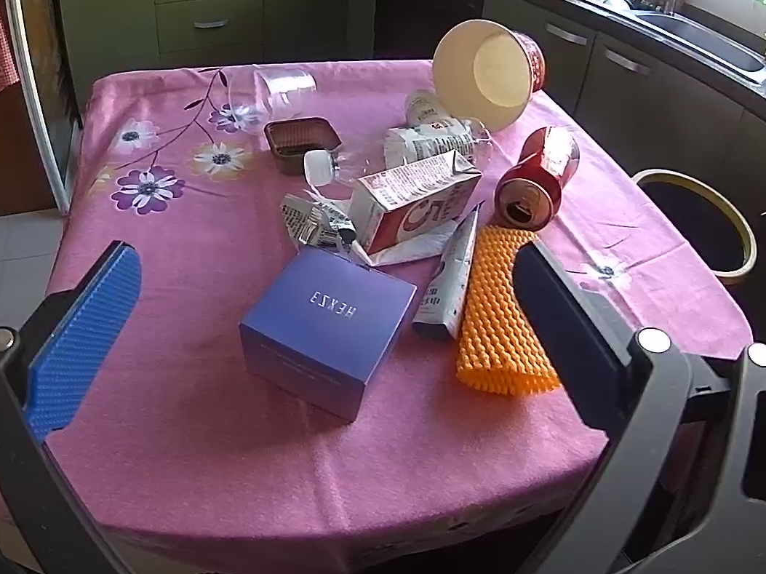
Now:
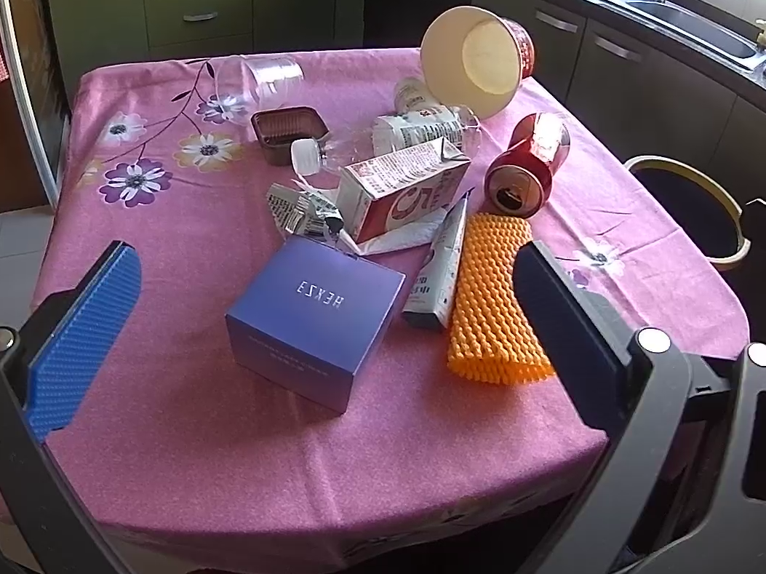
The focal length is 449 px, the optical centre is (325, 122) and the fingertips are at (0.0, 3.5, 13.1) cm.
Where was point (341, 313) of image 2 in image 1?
[352, 323]
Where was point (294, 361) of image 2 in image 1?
[306, 369]
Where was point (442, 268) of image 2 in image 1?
[452, 280]
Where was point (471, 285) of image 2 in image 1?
[481, 297]
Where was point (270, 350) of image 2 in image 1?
[283, 359]
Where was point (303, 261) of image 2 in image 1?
[316, 271]
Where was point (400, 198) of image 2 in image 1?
[412, 211]
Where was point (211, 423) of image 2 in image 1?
[223, 430]
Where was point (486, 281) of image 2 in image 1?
[495, 293]
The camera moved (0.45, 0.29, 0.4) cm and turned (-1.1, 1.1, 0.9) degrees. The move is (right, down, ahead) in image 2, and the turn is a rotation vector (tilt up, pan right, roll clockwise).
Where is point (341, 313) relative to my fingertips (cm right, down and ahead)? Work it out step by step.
Same point in image 1: (352, 323)
Lens distortion: small
Without the rotation = (352, 323) rotated by (1.1, -1.1, -0.9) degrees = (346, 312)
Parallax in x = 346 − 341 = 5 px, too small to triangulate
Estimated depth ≈ 22.3 cm
Right of the camera ≈ 0.8 cm
Down from the camera ≈ 10.2 cm
Offset = (right, down, depth) − fingertips = (0.8, 10.2, 22.3) − (0.0, 3.5, 13.1) = (0.8, 6.7, 9.2) cm
Would the fingertips close on that exact spot? no
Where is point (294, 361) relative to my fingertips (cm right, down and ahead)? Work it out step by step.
Same point in image 1: (306, 369)
Lens distortion: too large to triangulate
Estimated depth ≈ 20.9 cm
Right of the camera ≈ -1.6 cm
Down from the camera ≈ 12.4 cm
Offset = (right, down, depth) − fingertips = (-1.6, 12.4, 20.9) − (0.0, 3.5, 13.1) = (-1.6, 8.9, 7.8) cm
Would the fingertips close on that exact spot? no
